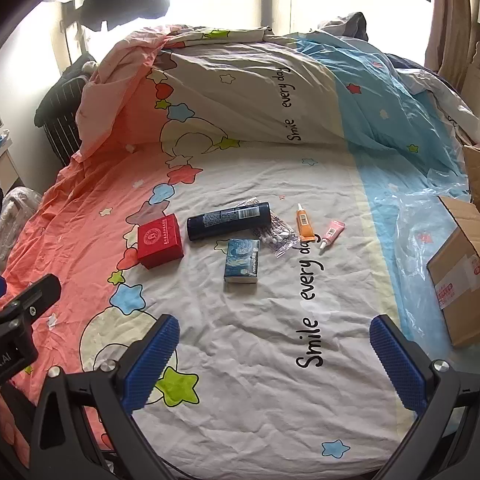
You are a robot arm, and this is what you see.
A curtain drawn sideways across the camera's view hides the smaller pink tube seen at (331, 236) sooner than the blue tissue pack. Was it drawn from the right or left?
right
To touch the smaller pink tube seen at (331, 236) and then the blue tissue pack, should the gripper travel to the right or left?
left
